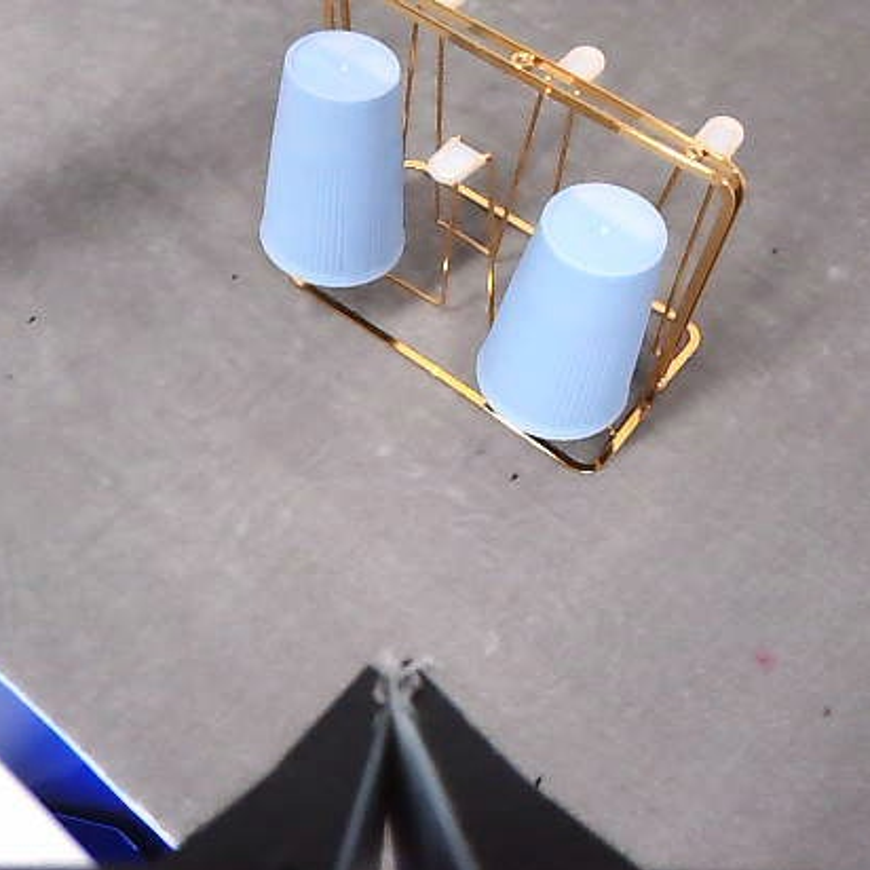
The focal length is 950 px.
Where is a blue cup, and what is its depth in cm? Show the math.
Position in the image: (330, 231)
Edges: (269, 159), (402, 159)
Size in the image = 402 - 269 = 133 px
Physical size ≈ 6.6 cm
Distance from the camera = focal length * physical size / size in the image = 950 * 6.6 / 133 = 47.1 cm
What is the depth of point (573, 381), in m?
0.454
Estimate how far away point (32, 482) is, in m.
0.514
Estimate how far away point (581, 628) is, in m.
0.486
